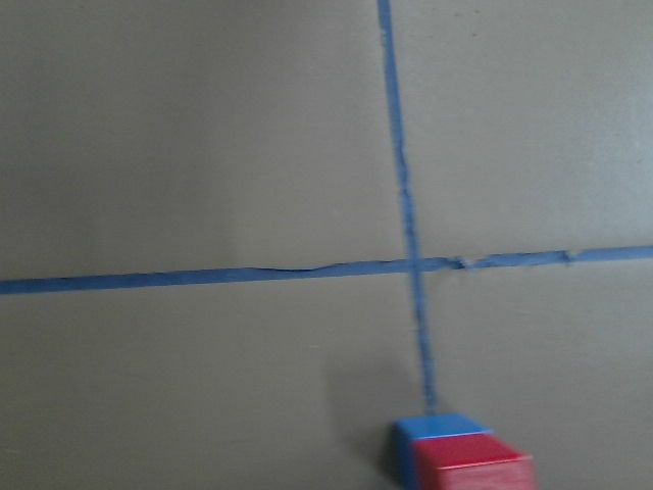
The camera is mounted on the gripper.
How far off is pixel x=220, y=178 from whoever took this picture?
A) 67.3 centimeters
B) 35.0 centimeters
B
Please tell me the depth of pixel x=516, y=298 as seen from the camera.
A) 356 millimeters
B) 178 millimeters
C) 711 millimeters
A
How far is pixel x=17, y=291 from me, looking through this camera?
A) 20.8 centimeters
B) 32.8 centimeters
B
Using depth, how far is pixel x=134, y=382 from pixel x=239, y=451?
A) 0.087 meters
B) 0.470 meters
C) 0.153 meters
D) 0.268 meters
A
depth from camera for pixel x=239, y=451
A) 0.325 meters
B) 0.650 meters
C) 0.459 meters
A
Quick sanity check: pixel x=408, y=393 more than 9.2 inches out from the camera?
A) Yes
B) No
A
